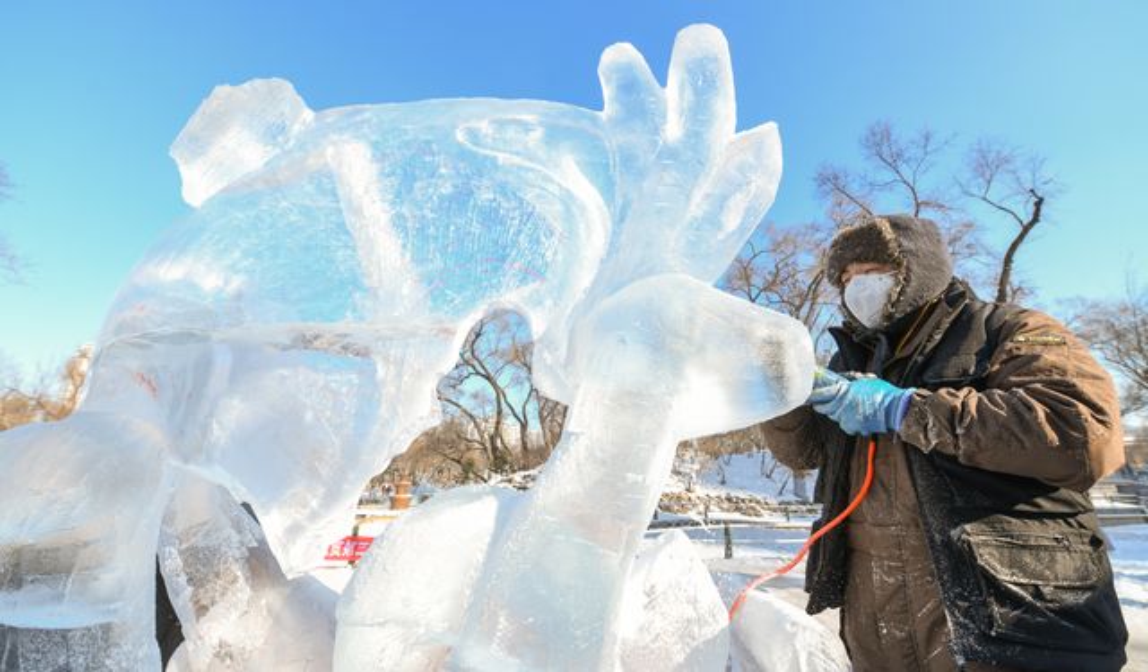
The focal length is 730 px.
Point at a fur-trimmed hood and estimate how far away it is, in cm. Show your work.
Position in the image: (897, 253)
Endpoints: (833, 239), (951, 275)
Size in the image = √((951 - 833)² + (275 - 239)²) = 123 px
True size ≈ 29.3 cm
Depth = focal length × true size / size in the image = 730 × 29.3 / 123 = 173.9 cm
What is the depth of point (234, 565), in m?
0.998
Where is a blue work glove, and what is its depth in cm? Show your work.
Position in the image: (860, 402)
Endpoints: (813, 391), (904, 413)
Size in the image = √((904 - 813)² + (413 - 391)²) = 94 px
True size ≈ 19.0 cm
Depth = focal length × true size / size in the image = 730 × 19.0 / 94 = 147.6 cm
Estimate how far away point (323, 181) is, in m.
1.000
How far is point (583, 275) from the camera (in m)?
1.014
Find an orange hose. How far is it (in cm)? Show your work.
Position in the image: (815, 534)
Endpoints: (730, 620), (876, 439)
Size in the image = √((876 - 730)² + (620 - 439)²) = 233 px
True size ≈ 48.9 cm
Depth = focal length × true size / size in the image = 730 × 48.9 / 233 = 153.2 cm
